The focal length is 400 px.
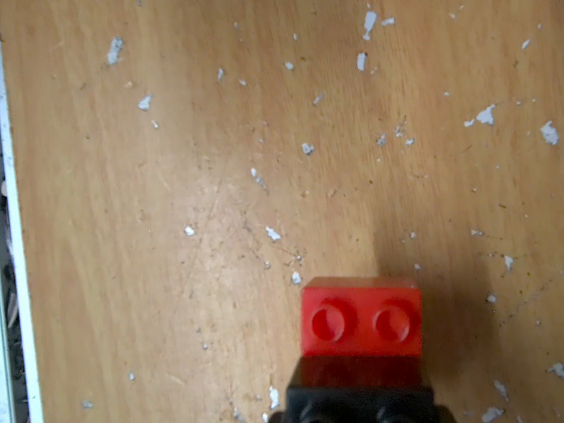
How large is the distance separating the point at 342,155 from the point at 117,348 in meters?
0.12

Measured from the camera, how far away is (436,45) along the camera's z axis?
0.15 m

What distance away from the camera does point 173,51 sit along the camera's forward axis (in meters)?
0.18

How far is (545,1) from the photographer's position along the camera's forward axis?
0.14 m

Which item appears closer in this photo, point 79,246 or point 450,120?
point 450,120

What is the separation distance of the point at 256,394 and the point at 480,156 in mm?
127

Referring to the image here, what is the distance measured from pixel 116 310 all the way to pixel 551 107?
19.3cm

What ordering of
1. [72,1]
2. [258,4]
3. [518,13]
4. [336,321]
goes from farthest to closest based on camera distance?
[72,1] → [258,4] → [518,13] → [336,321]

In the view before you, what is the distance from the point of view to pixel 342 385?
0.08 m

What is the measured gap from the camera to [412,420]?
0.07 meters

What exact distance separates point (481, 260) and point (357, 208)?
5.2 centimetres

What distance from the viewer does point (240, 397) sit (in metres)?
0.17

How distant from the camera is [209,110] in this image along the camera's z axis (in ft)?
0.57

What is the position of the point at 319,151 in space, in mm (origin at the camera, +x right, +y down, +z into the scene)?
(17, -23, 162)

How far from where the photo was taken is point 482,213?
0.15 m

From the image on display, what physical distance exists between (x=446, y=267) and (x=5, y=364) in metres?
0.21

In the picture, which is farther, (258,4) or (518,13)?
(258,4)

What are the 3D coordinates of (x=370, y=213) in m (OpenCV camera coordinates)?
(0.037, 0.001, 0.157)

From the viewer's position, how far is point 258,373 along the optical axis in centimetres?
16.8

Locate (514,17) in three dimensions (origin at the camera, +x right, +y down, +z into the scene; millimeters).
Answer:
(92, -72, 144)

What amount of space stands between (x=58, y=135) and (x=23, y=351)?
0.329ft

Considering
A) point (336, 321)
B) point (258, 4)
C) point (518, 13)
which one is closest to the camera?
point (336, 321)

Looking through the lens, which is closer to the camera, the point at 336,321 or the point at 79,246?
the point at 336,321
